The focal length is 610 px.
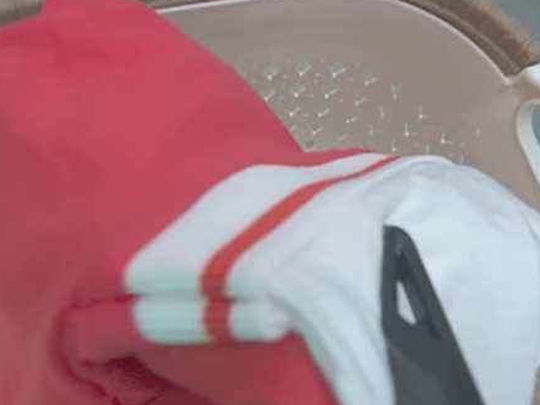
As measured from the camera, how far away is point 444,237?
0.097 metres

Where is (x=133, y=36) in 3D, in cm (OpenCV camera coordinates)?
(-2.8, -3.5, 13.5)

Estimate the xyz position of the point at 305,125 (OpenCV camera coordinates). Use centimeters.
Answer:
(1.6, -3.3, 26.2)

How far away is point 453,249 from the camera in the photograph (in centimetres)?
9.7

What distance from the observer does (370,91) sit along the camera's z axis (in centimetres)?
23.6

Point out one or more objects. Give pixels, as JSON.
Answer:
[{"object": "fabric", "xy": [109, 148]}]

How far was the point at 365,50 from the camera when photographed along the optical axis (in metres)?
0.219

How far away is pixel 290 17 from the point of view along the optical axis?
20.7cm

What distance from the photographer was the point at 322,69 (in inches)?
9.19

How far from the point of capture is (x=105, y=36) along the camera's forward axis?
134 mm

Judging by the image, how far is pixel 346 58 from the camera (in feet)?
0.739
